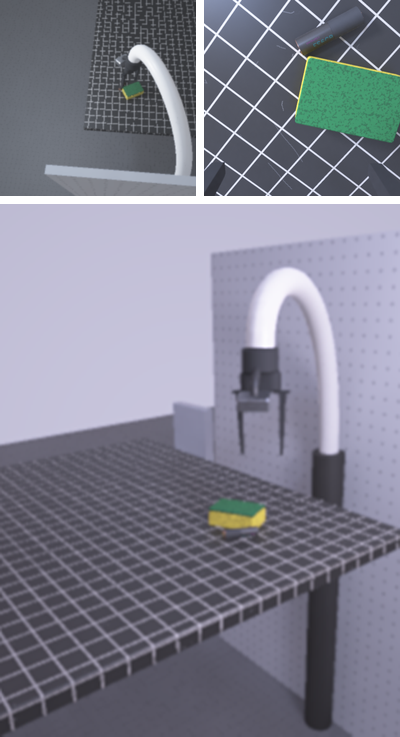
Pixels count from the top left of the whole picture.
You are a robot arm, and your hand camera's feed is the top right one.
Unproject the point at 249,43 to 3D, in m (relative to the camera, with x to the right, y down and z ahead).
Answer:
(-0.054, -0.056, 0.237)

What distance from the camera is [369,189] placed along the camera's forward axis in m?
0.276

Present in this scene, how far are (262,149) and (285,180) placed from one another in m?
0.046

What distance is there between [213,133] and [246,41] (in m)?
0.109

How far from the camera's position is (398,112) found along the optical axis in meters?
0.217

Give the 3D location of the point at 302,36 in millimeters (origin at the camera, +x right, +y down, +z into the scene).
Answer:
(0, -59, 222)

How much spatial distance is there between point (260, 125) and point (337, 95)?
0.314 feet

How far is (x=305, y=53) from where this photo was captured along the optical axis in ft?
0.743

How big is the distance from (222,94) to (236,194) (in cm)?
12.3

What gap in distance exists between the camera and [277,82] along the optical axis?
0.247m

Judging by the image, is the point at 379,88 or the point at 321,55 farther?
the point at 321,55

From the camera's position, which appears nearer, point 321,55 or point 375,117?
point 375,117

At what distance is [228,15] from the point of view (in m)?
0.231

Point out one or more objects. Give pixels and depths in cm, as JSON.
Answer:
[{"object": "sponge", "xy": [352, 99], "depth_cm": 21.4}, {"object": "battery", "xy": [330, 30], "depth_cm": 21.7}]

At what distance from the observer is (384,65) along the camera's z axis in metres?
0.243

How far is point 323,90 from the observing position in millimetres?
212

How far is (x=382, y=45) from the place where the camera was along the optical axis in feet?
0.781
